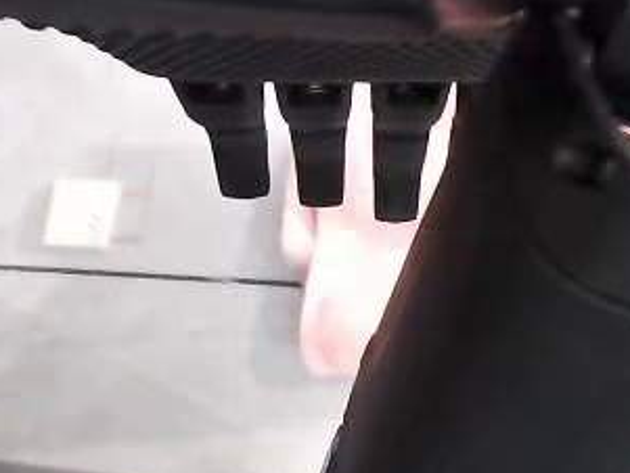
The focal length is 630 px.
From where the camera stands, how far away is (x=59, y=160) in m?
0.935

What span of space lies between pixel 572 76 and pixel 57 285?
0.905 metres

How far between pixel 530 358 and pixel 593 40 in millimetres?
29

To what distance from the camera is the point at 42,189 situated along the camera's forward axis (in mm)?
931

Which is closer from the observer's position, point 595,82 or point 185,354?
point 595,82

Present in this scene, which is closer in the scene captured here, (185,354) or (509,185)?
(509,185)

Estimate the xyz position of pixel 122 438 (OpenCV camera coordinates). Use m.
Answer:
(-0.226, 0.243, 0.784)

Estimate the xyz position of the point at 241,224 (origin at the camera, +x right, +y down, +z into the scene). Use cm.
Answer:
(-8.8, -1.3, 81.1)

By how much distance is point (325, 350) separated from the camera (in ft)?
2.208

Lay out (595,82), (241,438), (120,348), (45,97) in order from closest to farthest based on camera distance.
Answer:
(595,82) → (241,438) → (120,348) → (45,97)

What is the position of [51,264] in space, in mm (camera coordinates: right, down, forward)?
(-346, 40, 893)

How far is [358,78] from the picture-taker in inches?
3.43

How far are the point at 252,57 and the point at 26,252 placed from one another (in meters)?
0.918

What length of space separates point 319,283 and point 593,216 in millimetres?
637

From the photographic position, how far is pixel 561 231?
0.174 feet

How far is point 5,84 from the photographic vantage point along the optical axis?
1009mm

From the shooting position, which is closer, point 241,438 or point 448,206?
point 448,206

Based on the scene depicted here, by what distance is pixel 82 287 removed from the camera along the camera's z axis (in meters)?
0.866

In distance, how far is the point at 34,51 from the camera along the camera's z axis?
101.0 cm

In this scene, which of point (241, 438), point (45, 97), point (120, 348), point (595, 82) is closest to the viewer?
point (595, 82)

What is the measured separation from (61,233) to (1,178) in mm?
143

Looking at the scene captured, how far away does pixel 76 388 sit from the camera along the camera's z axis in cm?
82.6

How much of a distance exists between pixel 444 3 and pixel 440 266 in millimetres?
27
